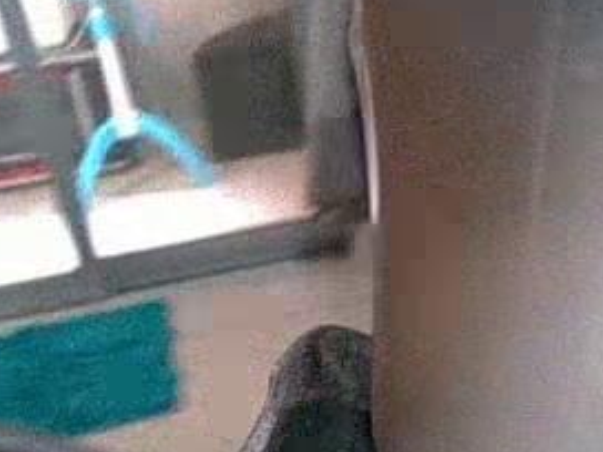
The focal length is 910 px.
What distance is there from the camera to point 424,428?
0.07 meters

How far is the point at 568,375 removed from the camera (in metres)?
0.06

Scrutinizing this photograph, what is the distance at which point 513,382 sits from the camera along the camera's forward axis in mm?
60

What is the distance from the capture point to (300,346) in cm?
8.8

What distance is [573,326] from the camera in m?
0.06

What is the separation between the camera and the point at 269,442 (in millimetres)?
71

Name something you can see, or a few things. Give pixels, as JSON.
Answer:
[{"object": "broom handle", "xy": [535, 207]}]

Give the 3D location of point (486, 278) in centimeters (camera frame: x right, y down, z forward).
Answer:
(1.2, 0.3, 5.8)

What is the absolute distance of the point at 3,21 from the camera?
53.09 inches

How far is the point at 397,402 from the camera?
2.61 inches
